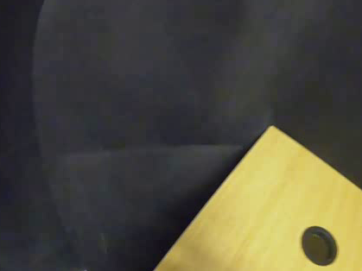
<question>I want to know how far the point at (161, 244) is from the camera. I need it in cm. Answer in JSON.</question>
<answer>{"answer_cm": 57.2}</answer>
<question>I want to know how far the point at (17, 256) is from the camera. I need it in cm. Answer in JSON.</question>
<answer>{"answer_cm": 43.4}</answer>
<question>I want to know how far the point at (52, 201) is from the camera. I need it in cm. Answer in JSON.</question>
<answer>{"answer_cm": 38.3}</answer>
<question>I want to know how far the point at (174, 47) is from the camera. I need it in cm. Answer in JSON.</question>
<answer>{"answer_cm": 27.8}</answer>
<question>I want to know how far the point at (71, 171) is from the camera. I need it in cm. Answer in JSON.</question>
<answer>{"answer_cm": 35.6}</answer>
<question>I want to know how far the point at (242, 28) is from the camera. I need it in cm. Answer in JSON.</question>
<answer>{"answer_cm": 26.5}</answer>
